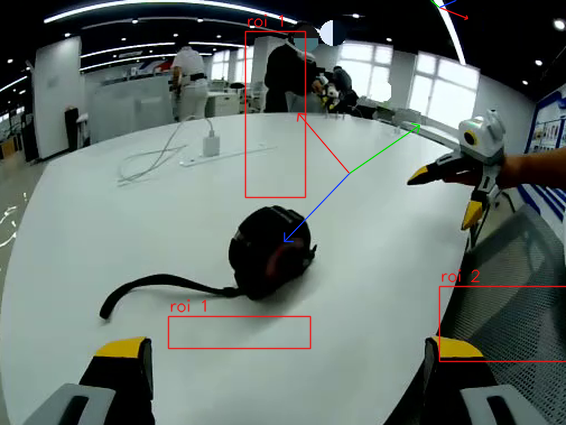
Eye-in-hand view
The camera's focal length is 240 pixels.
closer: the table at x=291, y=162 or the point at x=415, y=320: the point at x=415, y=320
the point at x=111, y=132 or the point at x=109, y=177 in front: the point at x=109, y=177
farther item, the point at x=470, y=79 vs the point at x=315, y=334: the point at x=470, y=79
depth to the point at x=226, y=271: 0.272 m
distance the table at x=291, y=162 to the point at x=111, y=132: 0.921 m
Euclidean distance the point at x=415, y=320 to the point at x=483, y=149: 0.274 m
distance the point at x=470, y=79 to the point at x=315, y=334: 6.159 m
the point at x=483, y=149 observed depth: 0.256 m
